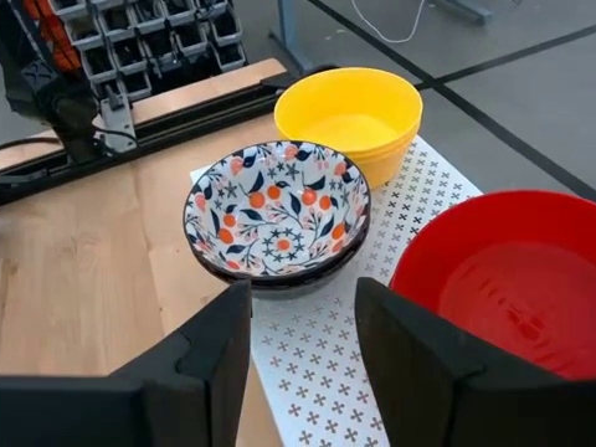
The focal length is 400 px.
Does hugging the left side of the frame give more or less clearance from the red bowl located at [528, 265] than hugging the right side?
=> more
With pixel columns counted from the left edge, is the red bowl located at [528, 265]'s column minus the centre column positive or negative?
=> positive
